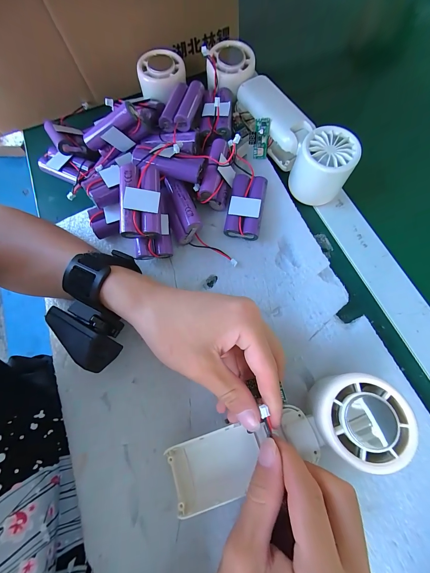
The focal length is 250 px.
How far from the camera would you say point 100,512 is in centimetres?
19.0

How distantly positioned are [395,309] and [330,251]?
0.082 metres

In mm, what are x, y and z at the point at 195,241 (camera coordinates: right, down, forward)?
(-20, -47, 260)

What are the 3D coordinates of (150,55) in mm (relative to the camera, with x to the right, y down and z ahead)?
(-77, -278, 298)

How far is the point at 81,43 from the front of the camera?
324 millimetres

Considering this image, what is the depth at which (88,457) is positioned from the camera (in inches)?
8.04

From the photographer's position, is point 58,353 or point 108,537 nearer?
point 108,537

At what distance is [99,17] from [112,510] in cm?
46.8

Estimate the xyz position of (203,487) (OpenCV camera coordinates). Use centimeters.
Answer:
(-0.8, 14.7, 18.1)

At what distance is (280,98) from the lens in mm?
277

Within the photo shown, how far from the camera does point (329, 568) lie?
108 mm

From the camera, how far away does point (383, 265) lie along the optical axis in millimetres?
249

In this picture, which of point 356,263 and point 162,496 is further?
point 356,263

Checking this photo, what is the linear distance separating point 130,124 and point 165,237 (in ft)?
0.403

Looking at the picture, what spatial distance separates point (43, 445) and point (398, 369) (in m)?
0.321

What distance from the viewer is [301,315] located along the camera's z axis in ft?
0.757

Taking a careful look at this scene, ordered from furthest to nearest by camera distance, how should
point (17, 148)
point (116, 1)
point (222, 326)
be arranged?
point (17, 148) → point (116, 1) → point (222, 326)

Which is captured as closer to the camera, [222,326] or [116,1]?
[222,326]

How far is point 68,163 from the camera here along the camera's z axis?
0.989 feet

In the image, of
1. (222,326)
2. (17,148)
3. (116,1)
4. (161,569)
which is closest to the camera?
(222,326)

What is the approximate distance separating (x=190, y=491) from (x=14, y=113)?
0.462 metres

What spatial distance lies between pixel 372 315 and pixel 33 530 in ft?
1.074

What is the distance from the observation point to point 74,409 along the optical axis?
21.7 cm
